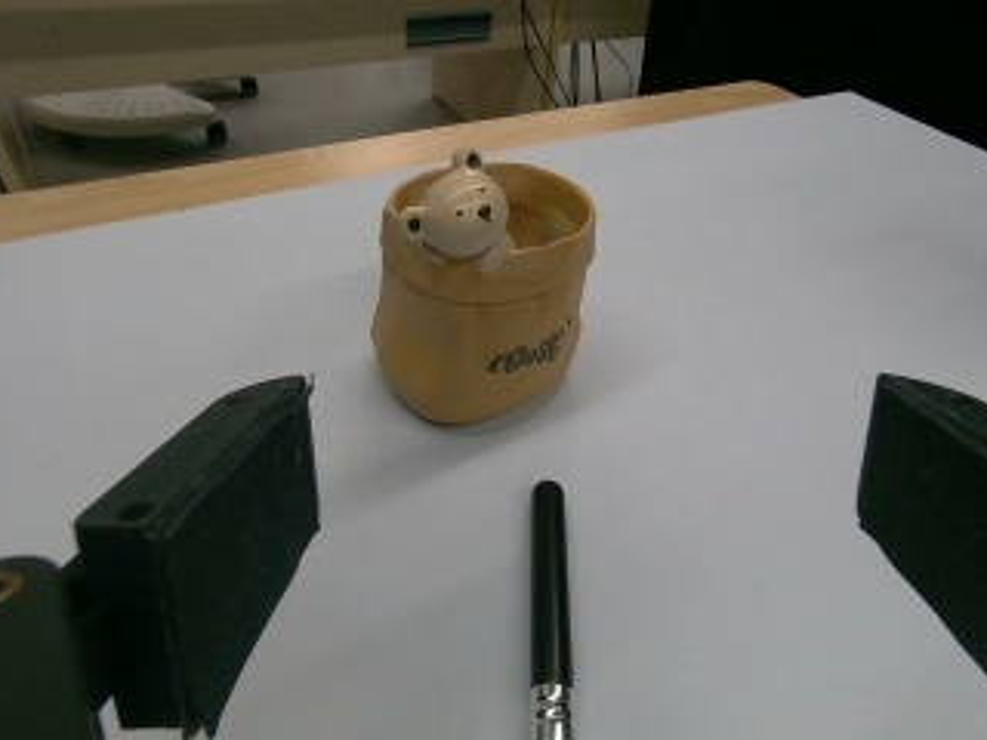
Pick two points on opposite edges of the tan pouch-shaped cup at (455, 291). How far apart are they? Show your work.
True size ≈ 7.2 cm
Edges: (385, 285), (578, 303)
Size in pixels = √((578 − 385)² + (303 − 285)²) = 194 px
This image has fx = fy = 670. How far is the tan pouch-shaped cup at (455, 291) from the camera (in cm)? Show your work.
Depth = focal length × true size ÷ size in pixels = 670 × 7.2 ÷ 194 = 24.9 cm
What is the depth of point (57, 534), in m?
0.215
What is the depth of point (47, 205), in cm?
39.4
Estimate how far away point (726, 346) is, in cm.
32.1
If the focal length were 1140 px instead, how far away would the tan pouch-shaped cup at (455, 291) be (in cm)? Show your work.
Depth = focal length × true size ÷ size in pixels = 1140 × 7.2 ÷ 194 = 42.3 cm
